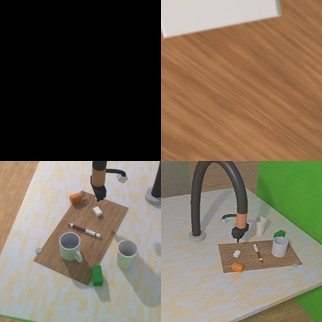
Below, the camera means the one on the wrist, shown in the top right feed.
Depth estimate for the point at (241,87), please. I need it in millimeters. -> 195 mm
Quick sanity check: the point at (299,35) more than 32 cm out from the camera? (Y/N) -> N
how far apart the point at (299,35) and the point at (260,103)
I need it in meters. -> 0.032 m
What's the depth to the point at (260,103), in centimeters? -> 20.0 cm
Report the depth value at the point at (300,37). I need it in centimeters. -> 18.4 cm
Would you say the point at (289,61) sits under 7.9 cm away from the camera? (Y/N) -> N
